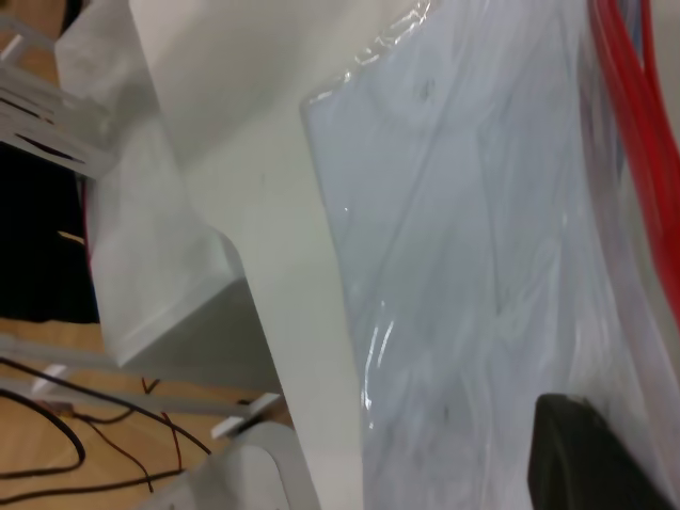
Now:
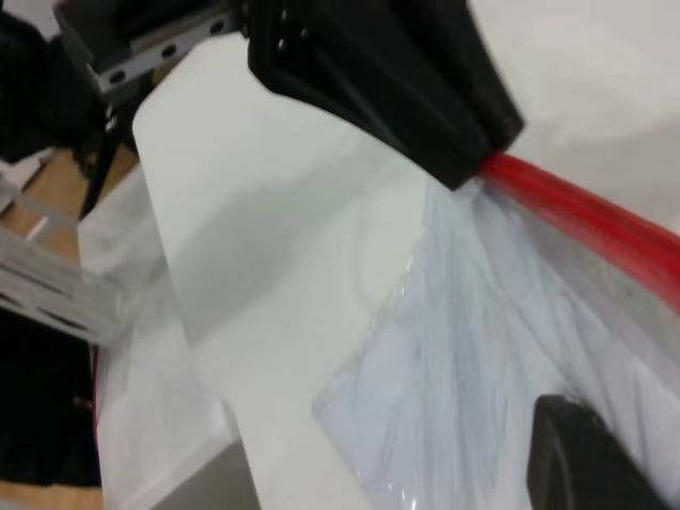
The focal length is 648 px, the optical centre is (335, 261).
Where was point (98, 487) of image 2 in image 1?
[97, 322]
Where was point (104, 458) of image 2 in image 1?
[100, 293]
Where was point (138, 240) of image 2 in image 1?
[121, 60]
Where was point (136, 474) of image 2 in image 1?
[134, 310]
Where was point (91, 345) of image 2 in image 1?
[77, 176]
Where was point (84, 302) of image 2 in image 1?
[66, 129]
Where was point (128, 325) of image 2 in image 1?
[116, 156]
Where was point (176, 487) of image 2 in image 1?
[176, 323]
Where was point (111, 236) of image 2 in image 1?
[91, 55]
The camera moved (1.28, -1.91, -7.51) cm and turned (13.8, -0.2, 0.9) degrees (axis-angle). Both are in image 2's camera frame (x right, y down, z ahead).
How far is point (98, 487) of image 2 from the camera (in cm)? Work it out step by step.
Match in image 1: (97, 322)
Lens distortion: small
Without the rotation = (97, 322) rotated by (-13.8, 0.2, -0.9) degrees = (89, 490)
Parallax in x = 89 − 98 = -9 px, too small to triangulate
Depth ≈ 103.2 cm
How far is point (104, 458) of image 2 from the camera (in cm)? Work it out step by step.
Match in image 1: (100, 293)
Lens distortion: small
Without the rotation = (100, 293) rotated by (-13.8, 0.2, -0.9) degrees = (94, 458)
Parallax in x = 94 − 104 = -10 px
Pixels from centre = 94 − 335 = -241 px
Depth = (focal length × move right − pixels from centre × move ahead) ÷ parallax = (648 × 1.28 − (-241) × (-7.51)) ÷ (-10) = (829.44 − 1809.91) ÷ (-10) = -980.47 ÷ (-10) = 98.0 cm
